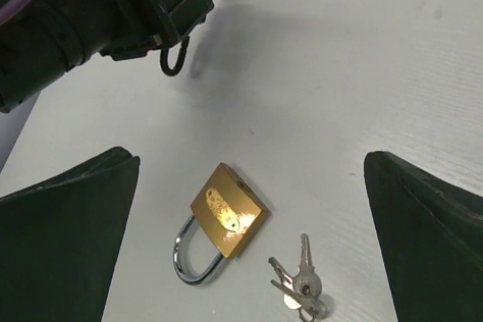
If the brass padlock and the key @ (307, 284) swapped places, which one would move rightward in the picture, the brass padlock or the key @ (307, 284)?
the brass padlock
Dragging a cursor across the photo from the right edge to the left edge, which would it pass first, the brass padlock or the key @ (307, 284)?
the key
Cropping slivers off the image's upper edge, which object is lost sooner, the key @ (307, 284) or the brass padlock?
the brass padlock
